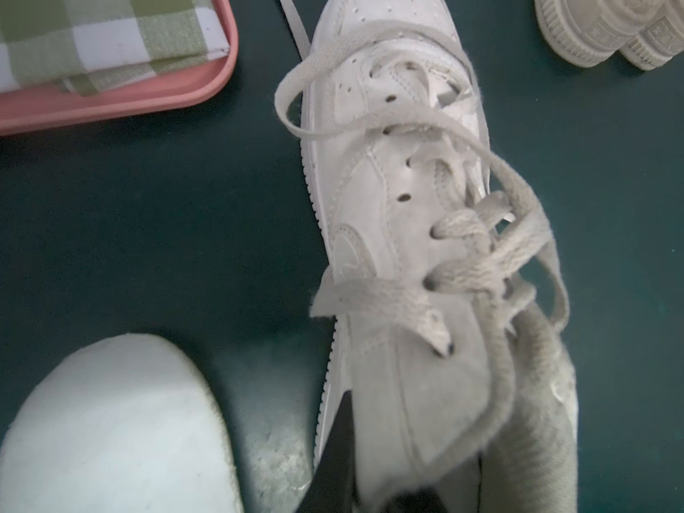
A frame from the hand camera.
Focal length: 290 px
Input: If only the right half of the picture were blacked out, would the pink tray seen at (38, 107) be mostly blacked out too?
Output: no
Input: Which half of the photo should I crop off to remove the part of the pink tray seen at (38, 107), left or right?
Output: left
